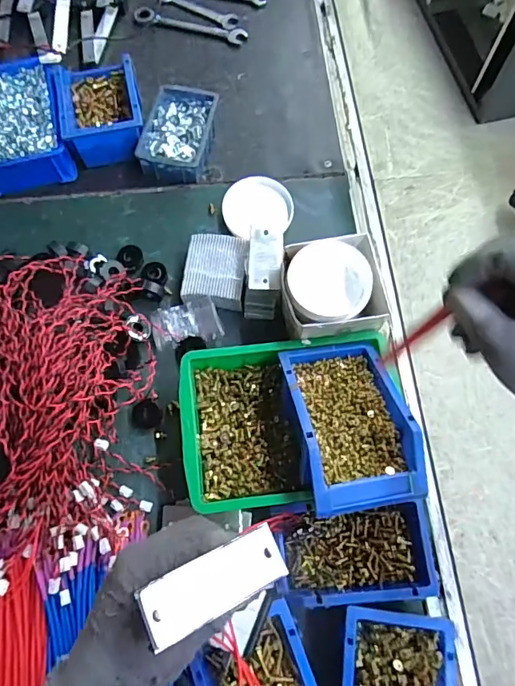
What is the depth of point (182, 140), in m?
0.702
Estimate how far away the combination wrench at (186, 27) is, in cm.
83.4
